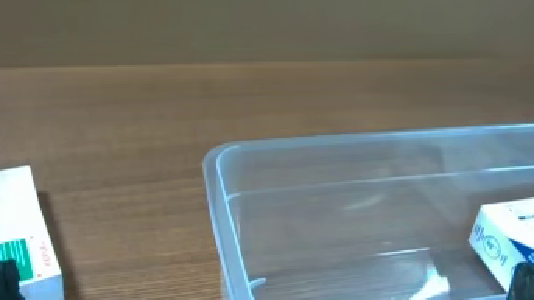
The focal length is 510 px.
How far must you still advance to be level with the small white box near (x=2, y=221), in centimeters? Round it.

18 cm.

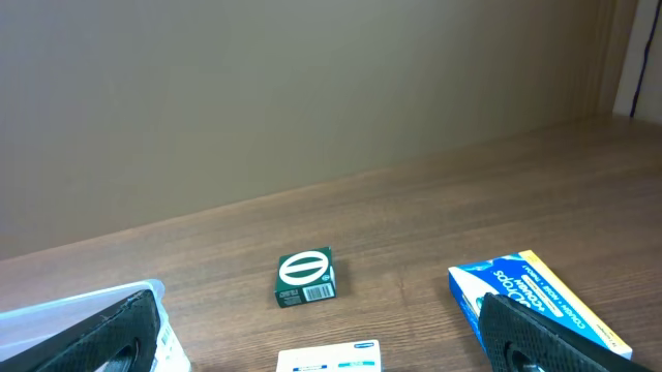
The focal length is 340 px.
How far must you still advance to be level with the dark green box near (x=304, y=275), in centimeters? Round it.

23 cm.

